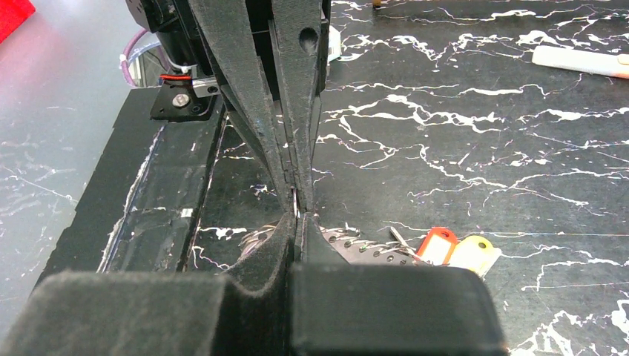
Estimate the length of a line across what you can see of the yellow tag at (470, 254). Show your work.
Physical size ~ 2.7 cm
Edges: (458, 245), (489, 268)
Size in the image = sqrt((489 - 458)**2 + (268 - 245)**2) = 39 px
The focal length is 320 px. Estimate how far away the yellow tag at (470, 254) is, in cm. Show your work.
Distance from the camera = focal length * physical size / size in the image = 320 * 2.7 / 39 = 22.2 cm
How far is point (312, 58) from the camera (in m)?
0.133
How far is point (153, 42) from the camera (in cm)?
44.7
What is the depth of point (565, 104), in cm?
31.7
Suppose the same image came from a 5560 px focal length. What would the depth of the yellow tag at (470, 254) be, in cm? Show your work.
Distance from the camera = focal length * physical size / size in the image = 5560 * 2.7 / 39 = 384.9 cm
